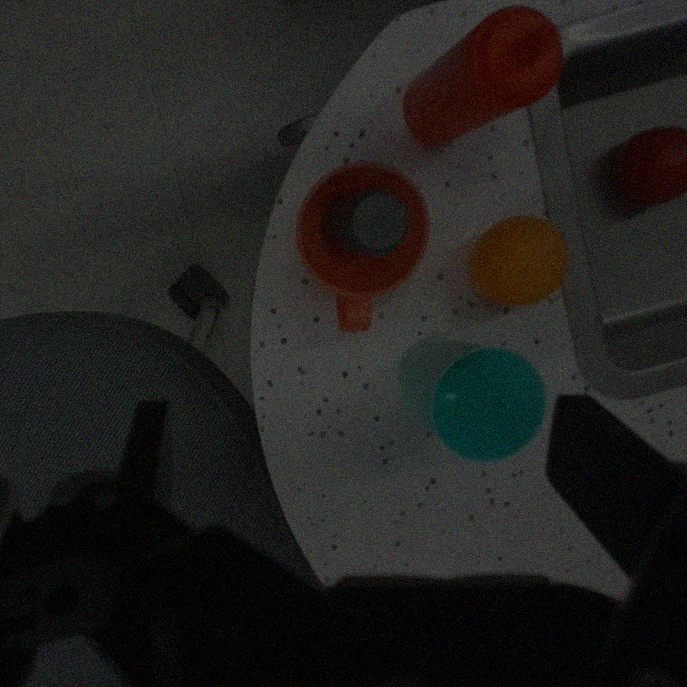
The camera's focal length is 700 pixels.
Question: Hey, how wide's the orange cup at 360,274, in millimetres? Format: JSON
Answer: {"answer_mm": 58}

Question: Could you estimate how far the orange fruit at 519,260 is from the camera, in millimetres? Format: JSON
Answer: {"answer_mm": 312}

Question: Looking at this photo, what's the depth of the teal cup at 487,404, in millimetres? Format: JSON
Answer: {"answer_mm": 294}

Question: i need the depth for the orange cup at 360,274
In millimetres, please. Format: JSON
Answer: {"answer_mm": 309}

